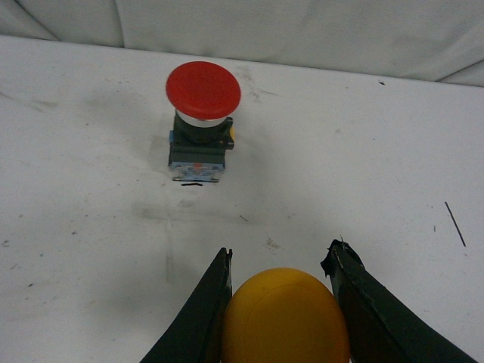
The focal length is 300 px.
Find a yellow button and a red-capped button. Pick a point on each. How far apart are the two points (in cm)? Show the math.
Yellow button: pixel (283, 318), depth: about 7.8 cm
Red-capped button: pixel (202, 90), depth: about 15.0 cm
Gap in the image plane: about 8.7 cm
Depth gap = 15.0 - 7.8 = 7.2 cm
Straight-line distance = sqrt(gap in the image plane^2 + depth gap^2) = sqrt(8.7^2 + 7.2^2) = 11.3 cm
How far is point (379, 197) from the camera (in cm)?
23.5
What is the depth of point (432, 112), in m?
0.30
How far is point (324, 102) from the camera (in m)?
0.27
